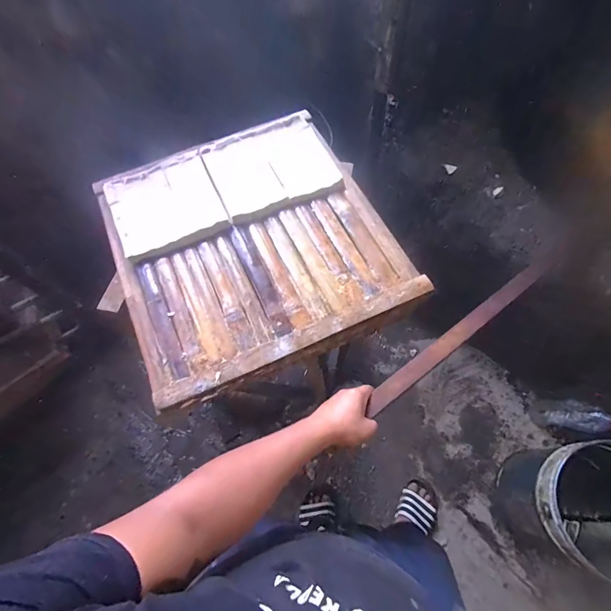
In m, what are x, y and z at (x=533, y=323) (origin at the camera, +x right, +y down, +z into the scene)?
(0.782, 0.062, 1.239)

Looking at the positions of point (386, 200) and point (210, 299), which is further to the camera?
point (386, 200)

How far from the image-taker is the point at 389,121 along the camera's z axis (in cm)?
114.5

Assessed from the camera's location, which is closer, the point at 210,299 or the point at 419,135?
the point at 210,299

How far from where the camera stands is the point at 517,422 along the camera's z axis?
4.124 ft

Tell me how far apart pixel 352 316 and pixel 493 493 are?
938 millimetres

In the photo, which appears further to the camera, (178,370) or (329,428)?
(178,370)

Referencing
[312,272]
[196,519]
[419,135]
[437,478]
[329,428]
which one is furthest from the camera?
[437,478]

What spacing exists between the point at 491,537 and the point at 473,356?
1.920 feet

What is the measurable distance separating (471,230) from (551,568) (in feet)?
3.351

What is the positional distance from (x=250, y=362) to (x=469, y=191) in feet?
2.674

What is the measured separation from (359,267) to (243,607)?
585 mm

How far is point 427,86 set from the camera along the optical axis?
1040 mm

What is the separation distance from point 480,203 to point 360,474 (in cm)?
99.1

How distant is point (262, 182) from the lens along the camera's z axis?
1.059m

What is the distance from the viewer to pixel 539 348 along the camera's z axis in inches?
48.46

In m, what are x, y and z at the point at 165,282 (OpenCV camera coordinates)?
(-0.286, -0.047, 0.740)

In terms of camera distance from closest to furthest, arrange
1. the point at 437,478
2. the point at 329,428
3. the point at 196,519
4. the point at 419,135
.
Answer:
1. the point at 196,519
2. the point at 329,428
3. the point at 419,135
4. the point at 437,478

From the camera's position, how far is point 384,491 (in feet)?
4.139

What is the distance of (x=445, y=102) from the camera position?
40.65 inches

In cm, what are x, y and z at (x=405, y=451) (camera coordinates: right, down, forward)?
(36.2, 52.6, 130.3)

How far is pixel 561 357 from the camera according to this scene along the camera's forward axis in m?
1.171

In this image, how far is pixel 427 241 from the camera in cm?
118.6
